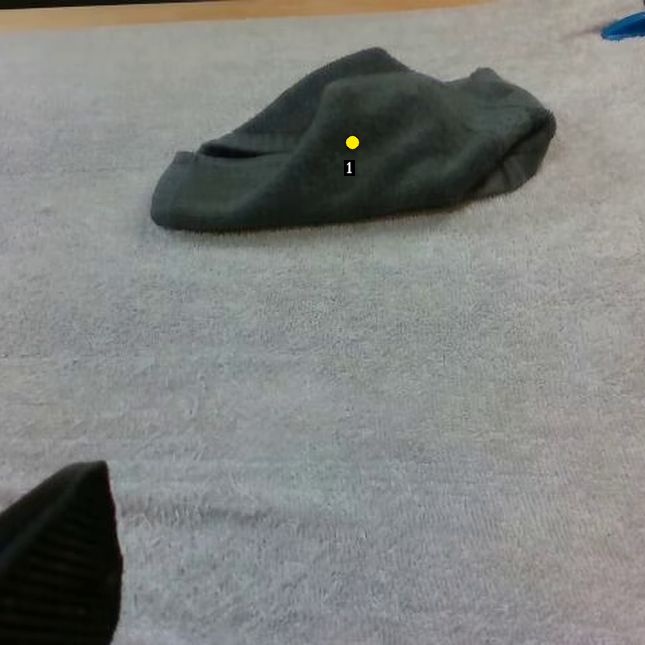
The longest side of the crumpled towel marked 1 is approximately 25.0 centimeters.
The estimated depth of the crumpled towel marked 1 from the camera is 50.4 centimeters.
